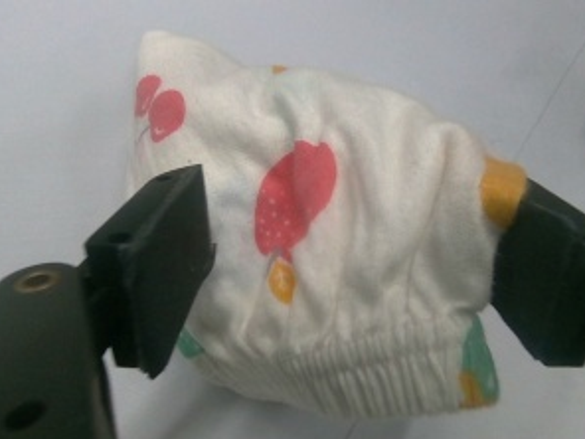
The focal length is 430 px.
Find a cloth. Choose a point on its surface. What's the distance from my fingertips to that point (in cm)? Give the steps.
Where the fingertips would meet: at (325, 218), depth ≈ 10.8 cm
Cloth: at (333, 149), depth ≈ 10.1 cm
Ahead = object depth - fingertip depth = 10.1 - 10.8 = -0.7 cm
Right of the fingertips ≈ 0.2 cm
Down from the fingertips ≈ -1.6 cm
Total distance = sqrt(ahead^2 + right^2 + down^2) = sqrt((-0.7)^2 + 0.2^2 + (-1.6)^2) = 1.8 cm
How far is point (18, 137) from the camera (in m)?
0.161
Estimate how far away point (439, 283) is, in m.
0.093
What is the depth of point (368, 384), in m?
0.092
